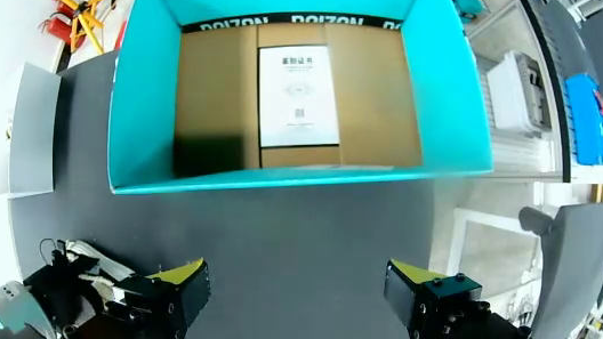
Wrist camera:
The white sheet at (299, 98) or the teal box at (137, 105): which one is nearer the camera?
The teal box is closer.
